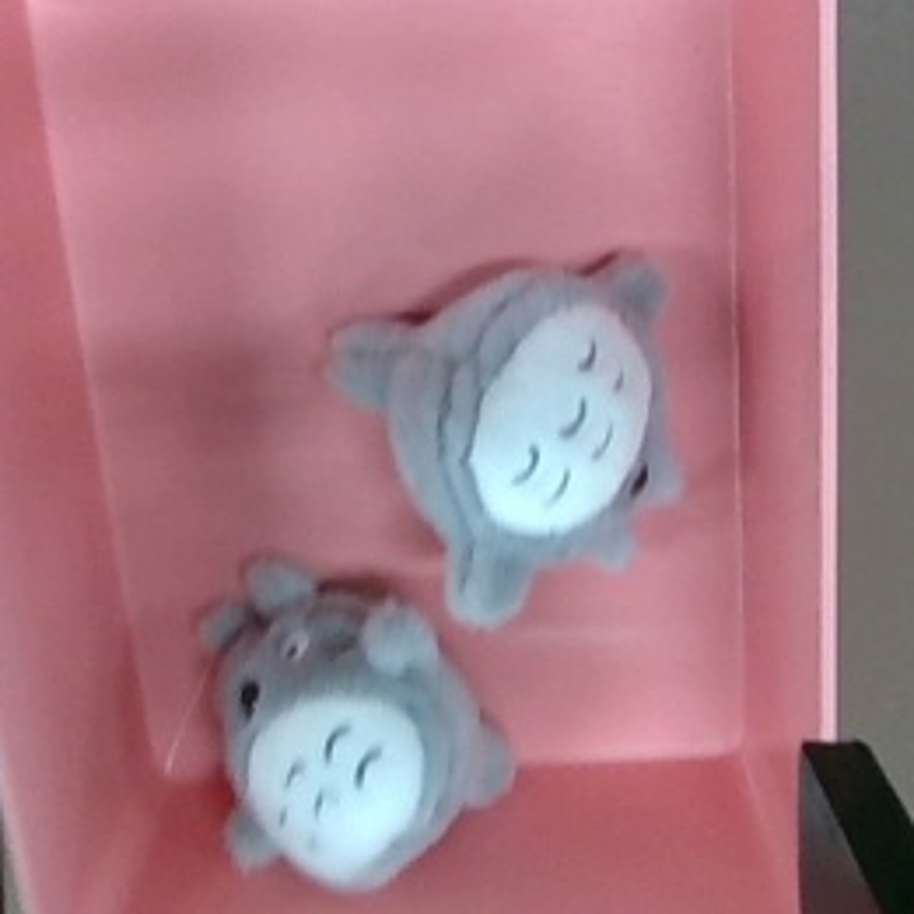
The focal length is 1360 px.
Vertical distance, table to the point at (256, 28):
0 in
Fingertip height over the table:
11 in
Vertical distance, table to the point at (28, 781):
3 in
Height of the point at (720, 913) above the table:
3 in
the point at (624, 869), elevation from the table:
2 in
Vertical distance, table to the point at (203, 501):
0 in
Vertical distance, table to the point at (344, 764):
3 in
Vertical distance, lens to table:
17 in
